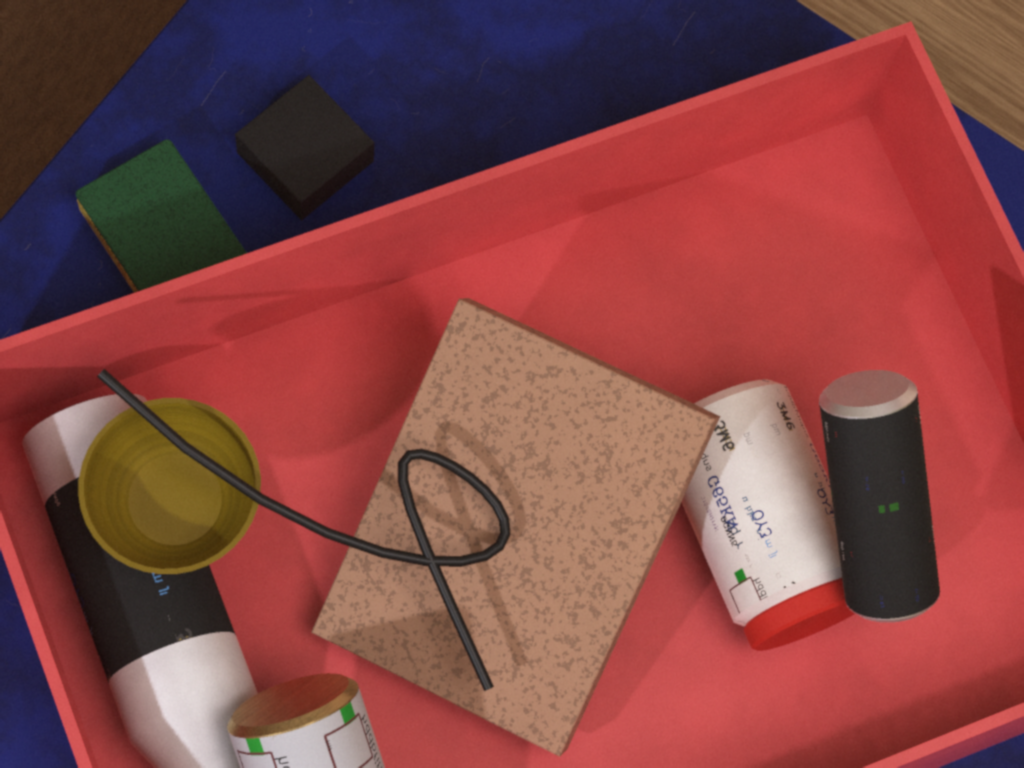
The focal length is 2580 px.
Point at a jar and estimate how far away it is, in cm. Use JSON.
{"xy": [767, 517], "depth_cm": 146.6}
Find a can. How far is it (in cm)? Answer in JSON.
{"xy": [880, 495], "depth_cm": 139.3}
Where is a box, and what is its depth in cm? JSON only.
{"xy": [305, 147], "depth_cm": 157.6}
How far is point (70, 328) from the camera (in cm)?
144.0
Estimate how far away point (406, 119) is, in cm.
162.0
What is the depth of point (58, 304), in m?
1.57
